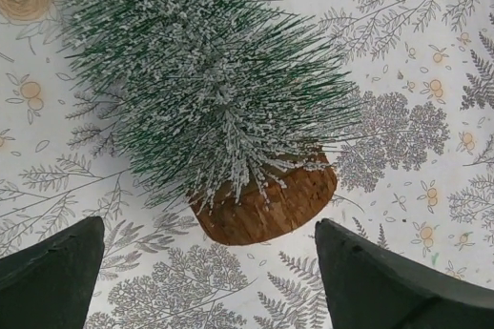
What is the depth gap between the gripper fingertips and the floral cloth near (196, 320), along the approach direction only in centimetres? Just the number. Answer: 2.3
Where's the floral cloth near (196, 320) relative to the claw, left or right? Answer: left
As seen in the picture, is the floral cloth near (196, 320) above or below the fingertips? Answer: below
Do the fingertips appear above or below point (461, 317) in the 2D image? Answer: above
